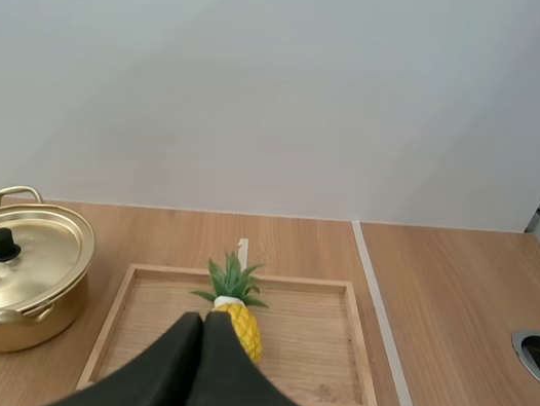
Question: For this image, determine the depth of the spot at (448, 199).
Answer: I'd say 58.6 centimeters.

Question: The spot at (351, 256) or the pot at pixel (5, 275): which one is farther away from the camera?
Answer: The spot at (351, 256) is further away.

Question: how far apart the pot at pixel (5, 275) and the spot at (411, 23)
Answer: 49.1 centimeters or so.

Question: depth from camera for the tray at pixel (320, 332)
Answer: It's about 42.1 centimeters away.

